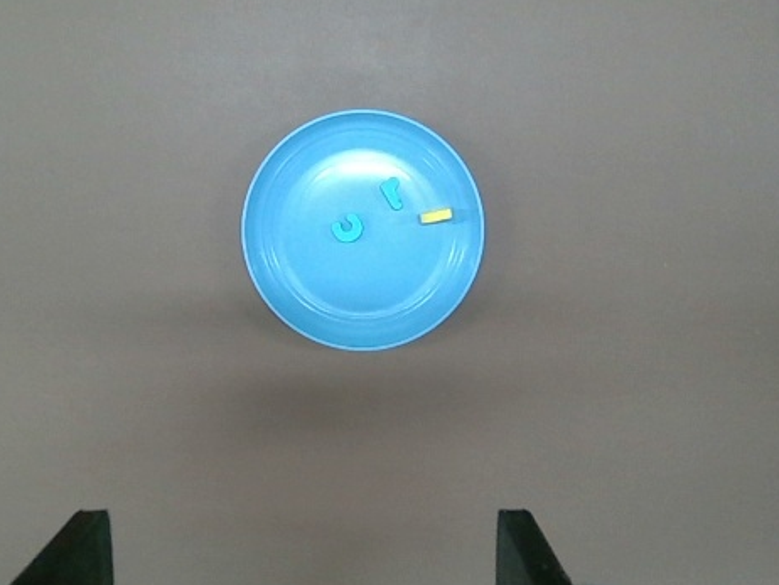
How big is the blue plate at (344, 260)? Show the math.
Real size ~ 19.7 cm
Opposite edges: (243, 230), (483, 230)
Apparent size = 483 - 243 = 240 px
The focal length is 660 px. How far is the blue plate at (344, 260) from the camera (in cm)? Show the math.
Distance = focal length * real size / apparent size = 660 * 19.7 / 240 = 54.2 cm
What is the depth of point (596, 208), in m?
0.555
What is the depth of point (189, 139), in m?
0.547
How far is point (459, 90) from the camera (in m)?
0.539
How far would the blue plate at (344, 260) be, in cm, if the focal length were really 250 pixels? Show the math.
Distance = focal length * real size / apparent size = 250 * 19.7 / 240 = 20.5 cm
